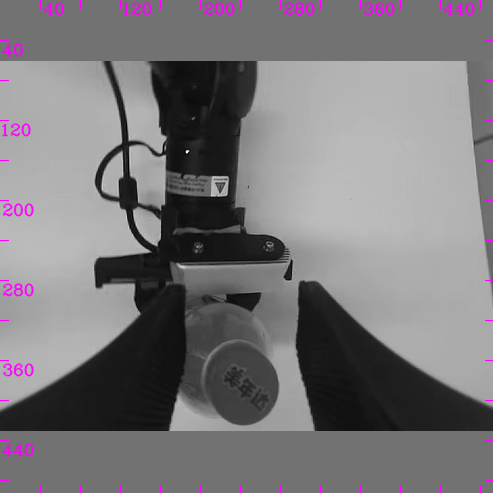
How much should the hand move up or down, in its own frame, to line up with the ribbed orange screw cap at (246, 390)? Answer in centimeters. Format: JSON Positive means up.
{"up_cm": -4.3}
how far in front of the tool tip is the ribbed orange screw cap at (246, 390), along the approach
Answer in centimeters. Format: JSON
{"estimate_cm": 0.8}
